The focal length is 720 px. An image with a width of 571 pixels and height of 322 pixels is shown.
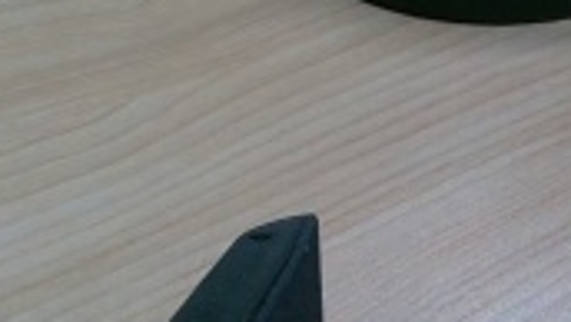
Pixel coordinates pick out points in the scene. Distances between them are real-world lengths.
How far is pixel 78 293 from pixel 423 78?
4.32 inches

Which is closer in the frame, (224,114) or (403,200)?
(403,200)

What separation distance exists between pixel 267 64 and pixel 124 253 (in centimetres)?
7.6

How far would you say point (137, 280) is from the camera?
0.171m

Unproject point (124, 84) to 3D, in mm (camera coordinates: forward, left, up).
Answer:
(226, 44, 21)

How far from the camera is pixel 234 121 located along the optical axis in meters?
0.208

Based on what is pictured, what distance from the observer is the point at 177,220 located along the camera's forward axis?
183mm

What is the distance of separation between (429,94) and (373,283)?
0.227 feet

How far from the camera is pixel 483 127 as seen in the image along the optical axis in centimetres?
19.4

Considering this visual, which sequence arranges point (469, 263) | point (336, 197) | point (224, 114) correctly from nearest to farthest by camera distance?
point (469, 263)
point (336, 197)
point (224, 114)

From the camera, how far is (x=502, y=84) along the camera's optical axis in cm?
20.6

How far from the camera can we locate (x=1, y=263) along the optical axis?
181mm

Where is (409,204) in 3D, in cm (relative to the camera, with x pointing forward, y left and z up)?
(17.7, -3.1, -1.1)

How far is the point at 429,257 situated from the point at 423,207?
0.62 inches

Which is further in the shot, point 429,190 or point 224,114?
point 224,114

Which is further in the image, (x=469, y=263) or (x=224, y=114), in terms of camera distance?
(x=224, y=114)

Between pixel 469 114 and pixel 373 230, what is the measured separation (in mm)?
50

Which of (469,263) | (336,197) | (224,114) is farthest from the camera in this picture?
(224,114)

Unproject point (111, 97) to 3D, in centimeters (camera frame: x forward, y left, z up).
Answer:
(22.2, 4.7, 1.7)

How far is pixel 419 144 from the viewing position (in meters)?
0.192

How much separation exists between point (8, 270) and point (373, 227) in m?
0.083

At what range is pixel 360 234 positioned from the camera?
0.564 feet

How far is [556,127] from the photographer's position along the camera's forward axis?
0.190 metres
